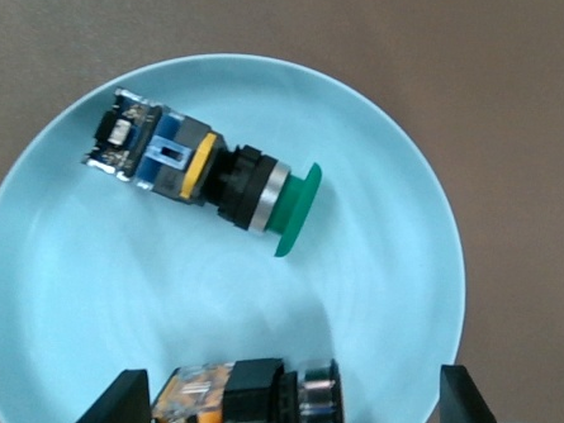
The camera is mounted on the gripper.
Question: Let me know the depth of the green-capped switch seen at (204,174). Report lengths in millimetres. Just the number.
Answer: 172

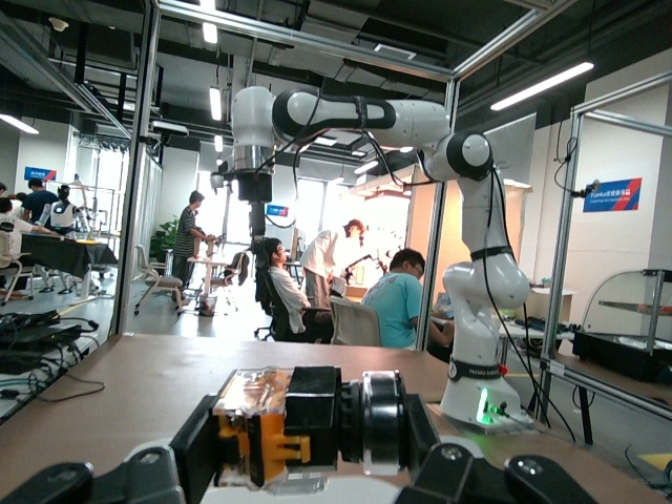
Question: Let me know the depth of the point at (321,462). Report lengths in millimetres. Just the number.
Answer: 136

